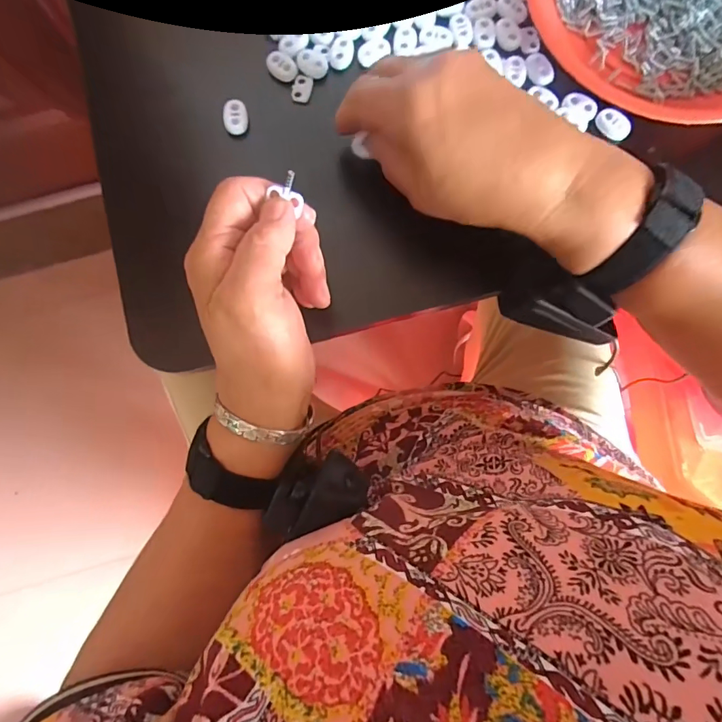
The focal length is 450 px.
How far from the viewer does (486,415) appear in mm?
329

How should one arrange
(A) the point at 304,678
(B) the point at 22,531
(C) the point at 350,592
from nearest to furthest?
(A) the point at 304,678
(C) the point at 350,592
(B) the point at 22,531

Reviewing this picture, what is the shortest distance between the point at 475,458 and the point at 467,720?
0.147 m

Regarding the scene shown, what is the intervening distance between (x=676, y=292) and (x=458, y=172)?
124mm

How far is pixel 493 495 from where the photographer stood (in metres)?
0.232

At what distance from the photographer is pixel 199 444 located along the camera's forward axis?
23.3 centimetres

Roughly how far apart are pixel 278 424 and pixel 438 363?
0.855 meters

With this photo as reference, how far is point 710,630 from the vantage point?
0.143 metres

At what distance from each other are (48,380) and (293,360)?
1.176m

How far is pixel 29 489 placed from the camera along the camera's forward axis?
110.6 cm

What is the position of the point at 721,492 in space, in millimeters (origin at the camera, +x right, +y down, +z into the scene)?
(431, 158, 532)

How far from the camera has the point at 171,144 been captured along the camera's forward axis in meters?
0.774

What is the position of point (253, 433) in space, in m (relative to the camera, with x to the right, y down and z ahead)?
(-0.054, 0.036, 0.222)

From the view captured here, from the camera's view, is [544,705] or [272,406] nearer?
[544,705]

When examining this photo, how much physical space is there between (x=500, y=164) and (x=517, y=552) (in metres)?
0.172

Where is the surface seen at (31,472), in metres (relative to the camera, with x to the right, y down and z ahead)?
(-0.821, 0.277, 1.108)

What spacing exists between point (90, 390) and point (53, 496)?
0.919 feet

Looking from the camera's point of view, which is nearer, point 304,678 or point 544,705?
point 544,705

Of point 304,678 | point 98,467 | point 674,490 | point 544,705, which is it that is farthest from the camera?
point 98,467

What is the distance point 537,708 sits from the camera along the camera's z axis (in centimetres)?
13.3

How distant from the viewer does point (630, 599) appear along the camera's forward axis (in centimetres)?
15.9

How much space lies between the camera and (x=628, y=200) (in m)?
0.209

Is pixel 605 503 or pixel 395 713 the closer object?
pixel 395 713
